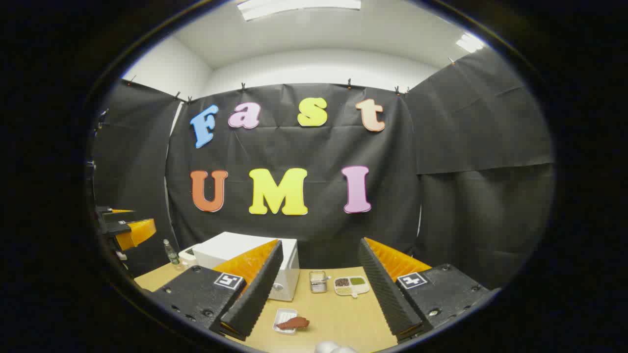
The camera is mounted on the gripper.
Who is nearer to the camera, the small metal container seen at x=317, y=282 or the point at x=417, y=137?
Pretty sure it's the small metal container seen at x=317, y=282.
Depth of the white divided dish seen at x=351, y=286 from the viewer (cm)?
That's 57.9 cm.
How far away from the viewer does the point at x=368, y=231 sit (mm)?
890 mm or so.
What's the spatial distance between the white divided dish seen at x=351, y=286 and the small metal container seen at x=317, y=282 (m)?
About 0.168 m apart.
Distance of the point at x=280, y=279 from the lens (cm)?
It's about 43.4 cm away.
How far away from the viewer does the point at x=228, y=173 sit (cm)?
Close to 88.9 cm.
